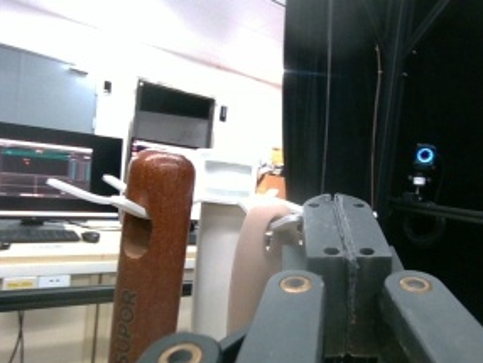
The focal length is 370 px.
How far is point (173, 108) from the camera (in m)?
3.719
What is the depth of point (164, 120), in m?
3.692
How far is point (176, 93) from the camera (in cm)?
370.4
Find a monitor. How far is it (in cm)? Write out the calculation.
Position in the image: (0, 156)
Opposite edges: (29, 220), (31, 127)
Size in pixels = √((31 - 29)² + (220 - 127)²) = 93 px
Real size ≈ 34.2 cm
Depth = focal length · real size / size in pixels = 370 · 34.2 / 93 = 136.1 cm
